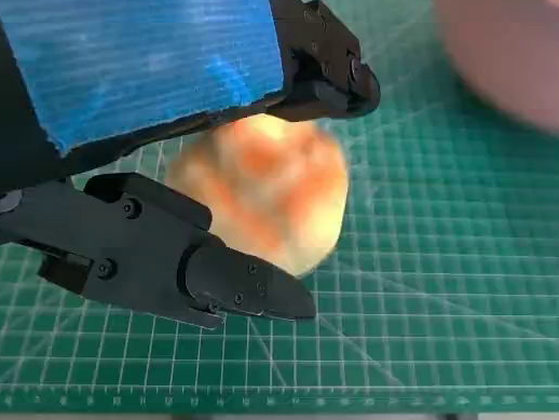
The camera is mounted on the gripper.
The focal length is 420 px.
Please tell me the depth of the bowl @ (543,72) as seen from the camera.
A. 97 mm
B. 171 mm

B

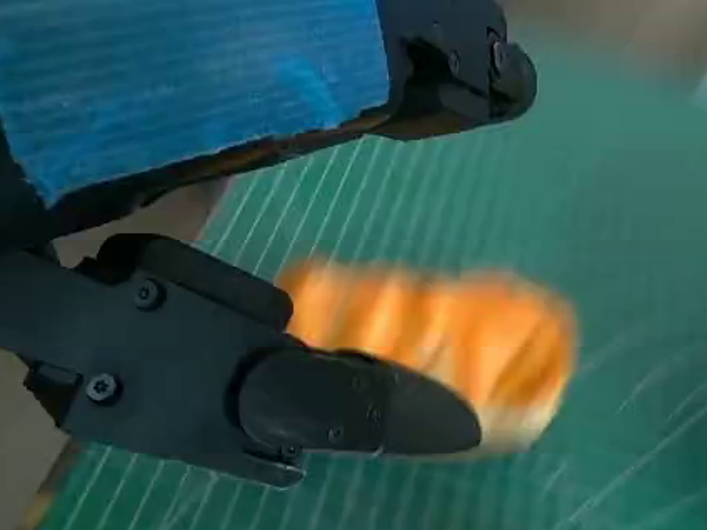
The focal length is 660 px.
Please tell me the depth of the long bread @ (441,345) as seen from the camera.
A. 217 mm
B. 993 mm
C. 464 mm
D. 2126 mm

A

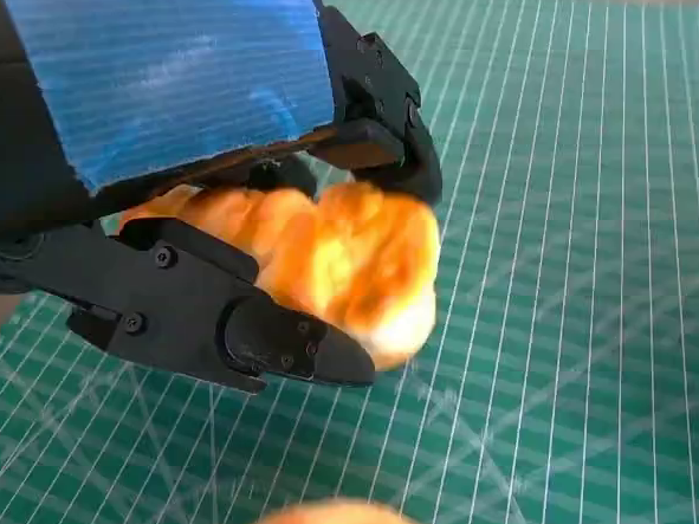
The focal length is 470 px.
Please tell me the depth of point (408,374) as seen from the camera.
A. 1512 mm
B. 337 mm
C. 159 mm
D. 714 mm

C

